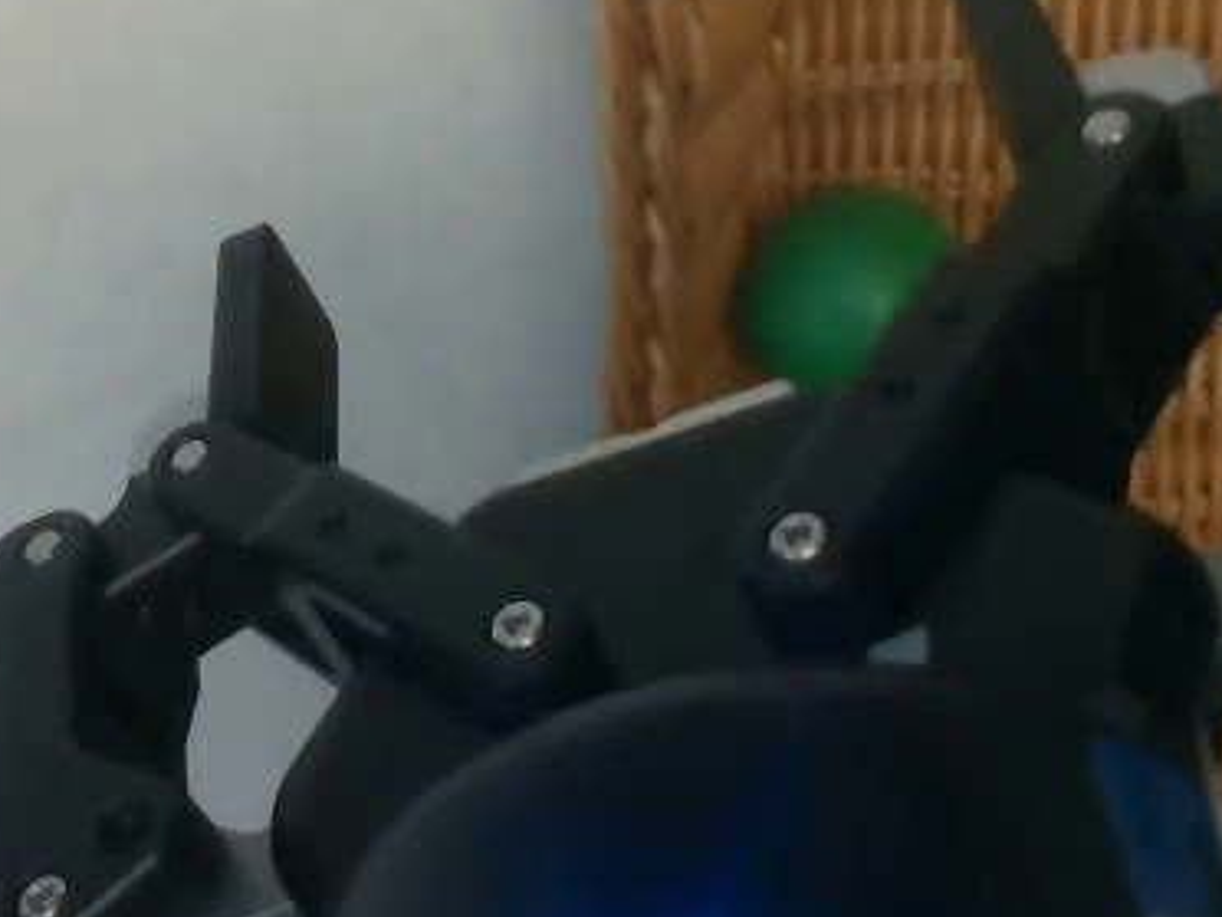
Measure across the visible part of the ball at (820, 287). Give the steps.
Physical span ≈ 4.1 cm
Edge pixels: (761, 367), (890, 193)
Apparent span = √((890 - 761)² + (367 - 193)²) = 217 px
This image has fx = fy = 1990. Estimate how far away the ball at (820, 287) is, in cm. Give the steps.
Distance = focal length × physical span / apparent span = 1990 × 4.1 / 217 = 37.6 cm
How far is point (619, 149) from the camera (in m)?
0.34
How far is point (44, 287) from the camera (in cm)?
43.3
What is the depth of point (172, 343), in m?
0.44
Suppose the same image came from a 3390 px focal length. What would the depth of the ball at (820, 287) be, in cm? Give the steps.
Distance = focal length × physical span / apparent span = 3390 × 4.1 / 217 = 64.1 cm
